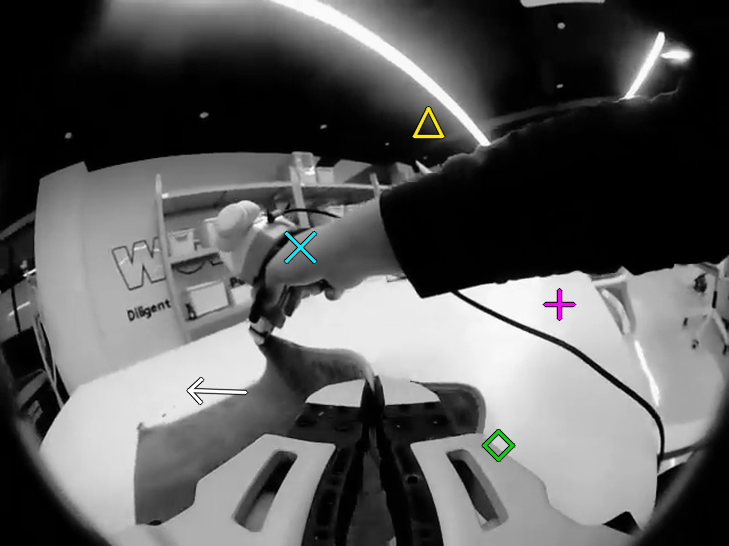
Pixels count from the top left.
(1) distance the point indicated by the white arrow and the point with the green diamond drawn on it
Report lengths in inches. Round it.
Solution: Just about 21 inches.
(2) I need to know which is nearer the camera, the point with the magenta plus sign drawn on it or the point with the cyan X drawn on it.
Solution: The closer one is the point with the cyan X drawn on it.
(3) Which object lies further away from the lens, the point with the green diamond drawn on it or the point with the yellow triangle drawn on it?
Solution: That would be the point with the yellow triangle drawn on it.
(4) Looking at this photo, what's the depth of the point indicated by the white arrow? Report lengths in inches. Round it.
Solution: Estimated at 14 inches.
